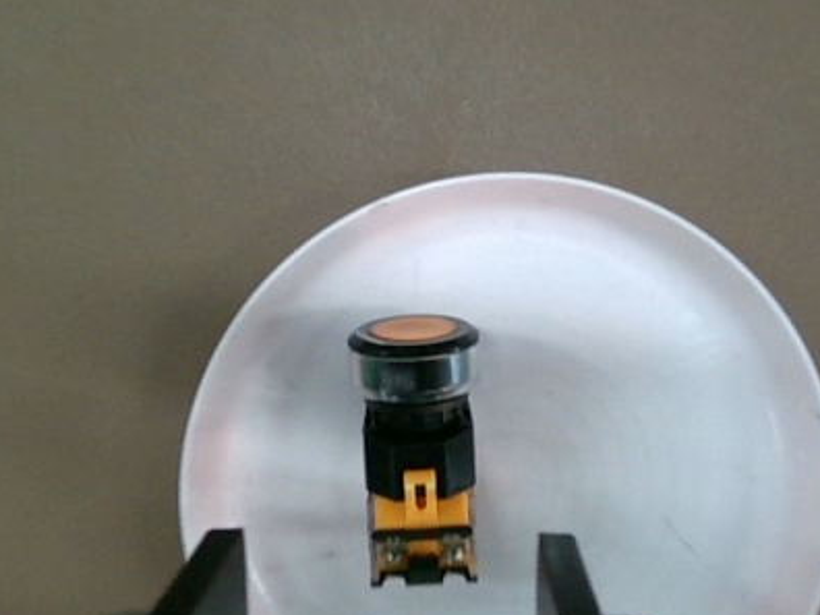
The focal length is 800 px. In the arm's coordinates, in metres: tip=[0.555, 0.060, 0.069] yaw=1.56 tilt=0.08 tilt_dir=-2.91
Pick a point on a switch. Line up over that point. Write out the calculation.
Switch: at (417, 444)
Going straight down, the gripper lands at: (407, 509)
Error right in the picture ≈ 0.003 m
Error up in the picture ≈ 0.017 m
Picture right, in the arm's axes = (cos(yaw), sin(yaw)) = (cos(1.56), sin(1.56)) = (0.011, 1.000)
Picture up, in the arm's axes = (-sin(yaw), cos(yaw)) = (-1.000, 0.011)
Move = error right · picture right + error up · picture up = 0.003 · (0.011, 1.000) + 0.017 · (-1.000, 0.011) = (-0.017, 0.003) m
Target = tip + move = (0.555, 0.060) + (-0.017, 0.003) = (0.538, 0.063) m
Length of the move = √((-0.017)² + 0.003²) = 0.017 m
Lined up to begin with (within 0.02 m)? 0.017 < 0.02, so yes
